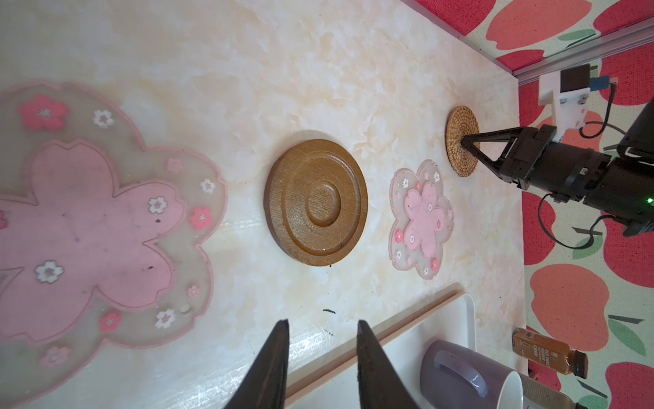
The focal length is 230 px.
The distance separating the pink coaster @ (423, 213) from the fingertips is 26 cm.
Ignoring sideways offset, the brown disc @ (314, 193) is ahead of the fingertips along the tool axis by 13 cm.
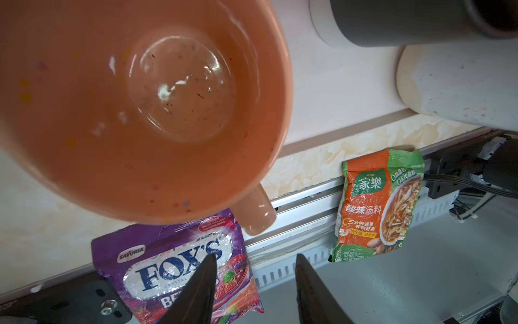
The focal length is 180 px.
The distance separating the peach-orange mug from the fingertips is 12 cm.
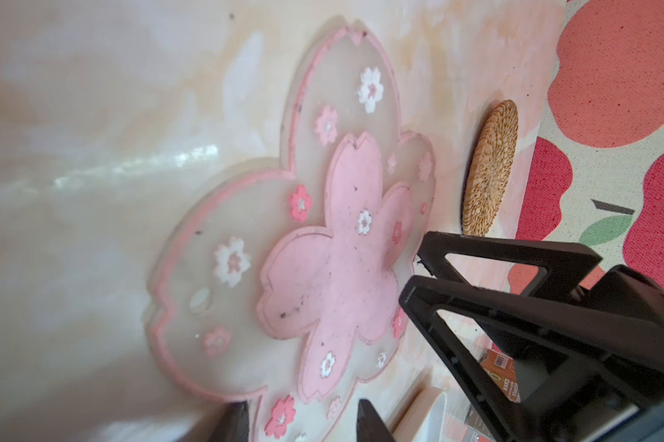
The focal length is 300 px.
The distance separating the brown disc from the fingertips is 23 cm.
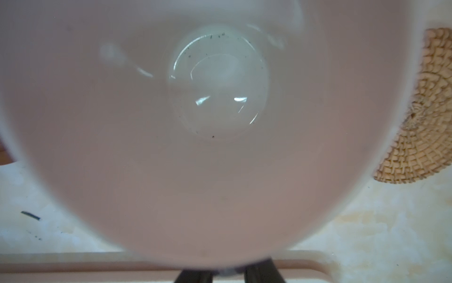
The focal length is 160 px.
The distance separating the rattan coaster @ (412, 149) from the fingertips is 16 cm.
